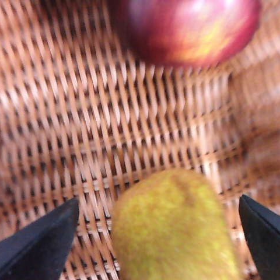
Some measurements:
How far would the fingers have to move in a straight line to touch the red-and-yellow apple @ (185, 26)? A rough figure will do. Don't use digits.
=> Eight centimetres.
